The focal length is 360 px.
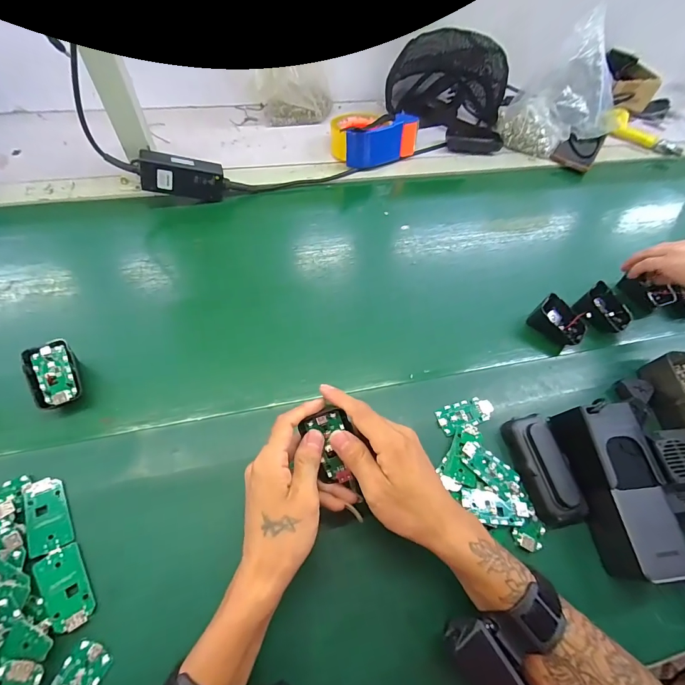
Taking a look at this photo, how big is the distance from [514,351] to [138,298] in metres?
0.516

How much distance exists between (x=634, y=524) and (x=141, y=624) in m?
0.439

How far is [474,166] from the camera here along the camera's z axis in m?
0.699

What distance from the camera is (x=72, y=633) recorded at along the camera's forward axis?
0.934 feet

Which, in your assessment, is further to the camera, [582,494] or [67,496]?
[582,494]

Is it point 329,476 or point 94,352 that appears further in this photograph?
point 94,352

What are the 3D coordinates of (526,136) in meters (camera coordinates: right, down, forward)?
(0.368, -0.412, 0.711)

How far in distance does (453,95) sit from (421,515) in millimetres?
887

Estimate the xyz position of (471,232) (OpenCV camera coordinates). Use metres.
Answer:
(0.214, -0.183, 0.592)

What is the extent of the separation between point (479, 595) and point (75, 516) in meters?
0.358

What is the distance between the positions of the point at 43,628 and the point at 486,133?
3.117 ft

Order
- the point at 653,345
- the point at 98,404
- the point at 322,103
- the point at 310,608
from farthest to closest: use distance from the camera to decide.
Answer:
the point at 322,103, the point at 653,345, the point at 98,404, the point at 310,608

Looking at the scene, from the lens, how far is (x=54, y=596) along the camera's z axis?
29.2 centimetres

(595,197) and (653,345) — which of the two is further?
(595,197)

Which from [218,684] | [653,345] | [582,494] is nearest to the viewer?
[218,684]

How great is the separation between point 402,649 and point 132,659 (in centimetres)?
21.8

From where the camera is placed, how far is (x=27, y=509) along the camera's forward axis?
320 mm

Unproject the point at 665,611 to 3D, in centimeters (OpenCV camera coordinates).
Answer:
(30.2, 25.2, 33.3)

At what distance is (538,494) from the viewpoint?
0.363m

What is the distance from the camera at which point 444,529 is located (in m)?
0.276

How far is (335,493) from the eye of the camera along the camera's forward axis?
32.2cm

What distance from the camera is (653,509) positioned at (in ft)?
1.092

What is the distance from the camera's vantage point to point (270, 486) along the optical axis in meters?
0.276
